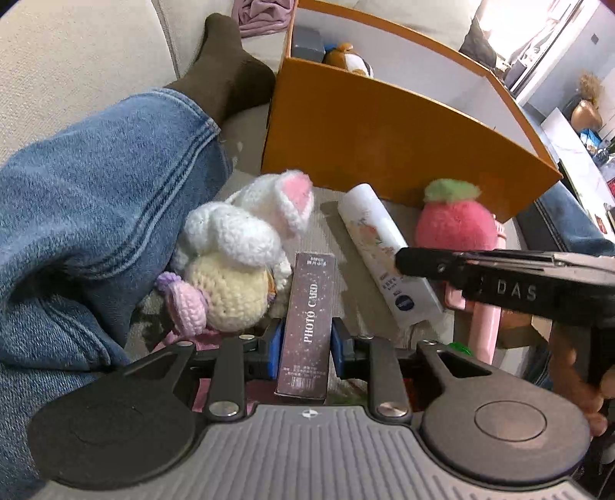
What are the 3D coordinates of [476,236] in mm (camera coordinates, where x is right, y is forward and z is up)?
(137, 209, 19)

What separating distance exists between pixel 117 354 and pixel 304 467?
10.5 centimetres

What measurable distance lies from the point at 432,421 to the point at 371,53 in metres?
0.38

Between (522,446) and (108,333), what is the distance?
0.16m

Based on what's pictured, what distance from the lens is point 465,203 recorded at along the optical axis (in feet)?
0.70

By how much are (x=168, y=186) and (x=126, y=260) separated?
2.31 inches

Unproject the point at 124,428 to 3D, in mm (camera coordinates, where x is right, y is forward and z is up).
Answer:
(-42, 47, -38)

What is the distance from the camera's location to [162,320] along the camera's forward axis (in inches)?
6.88

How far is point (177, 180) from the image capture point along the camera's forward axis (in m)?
0.15

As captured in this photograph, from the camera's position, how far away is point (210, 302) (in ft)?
0.46

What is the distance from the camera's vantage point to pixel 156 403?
0.187 feet

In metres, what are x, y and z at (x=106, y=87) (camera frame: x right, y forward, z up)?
(-0.182, 0.172, 0.153)

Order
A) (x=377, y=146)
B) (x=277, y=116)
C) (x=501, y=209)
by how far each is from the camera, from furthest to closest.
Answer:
(x=501, y=209) → (x=377, y=146) → (x=277, y=116)

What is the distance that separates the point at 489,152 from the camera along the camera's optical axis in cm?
19.2

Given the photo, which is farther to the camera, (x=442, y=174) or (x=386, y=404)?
(x=442, y=174)

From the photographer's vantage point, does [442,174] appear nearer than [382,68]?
Yes

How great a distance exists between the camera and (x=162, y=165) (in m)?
0.14

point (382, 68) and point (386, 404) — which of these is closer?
point (386, 404)

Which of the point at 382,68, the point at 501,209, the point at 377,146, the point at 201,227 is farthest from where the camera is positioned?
the point at 382,68

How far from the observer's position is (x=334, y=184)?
0.805 ft

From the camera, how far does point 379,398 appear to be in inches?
2.54

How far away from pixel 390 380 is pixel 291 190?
11.3 cm

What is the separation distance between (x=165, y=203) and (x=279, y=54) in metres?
0.35
